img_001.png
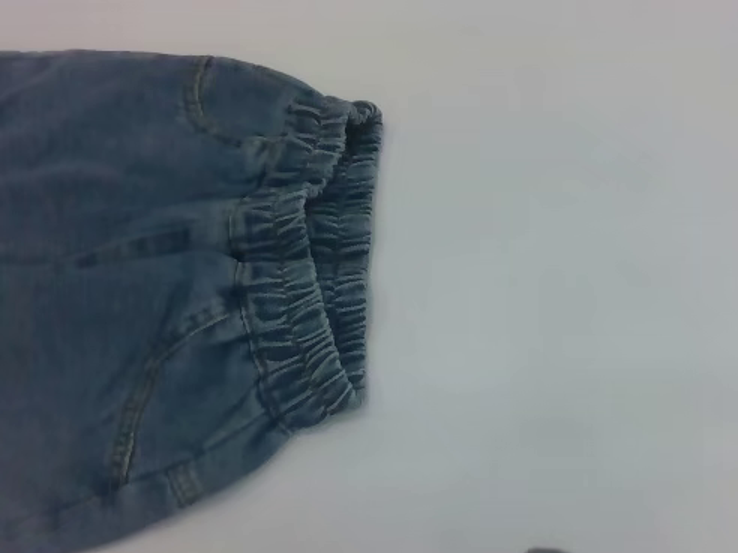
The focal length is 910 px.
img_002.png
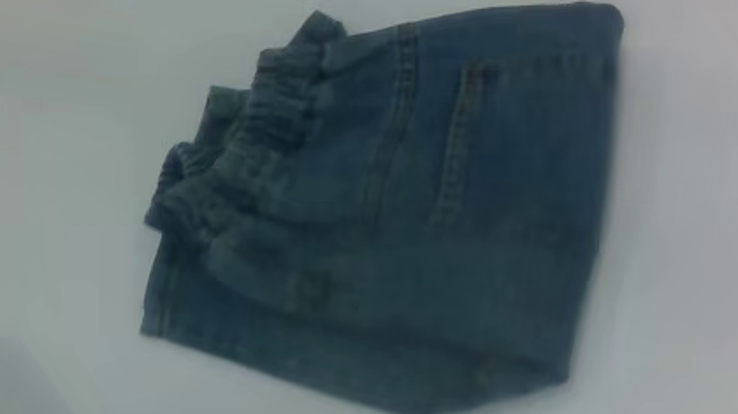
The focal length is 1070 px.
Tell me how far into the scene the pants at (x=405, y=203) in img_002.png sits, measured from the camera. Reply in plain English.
627 mm, roughly.
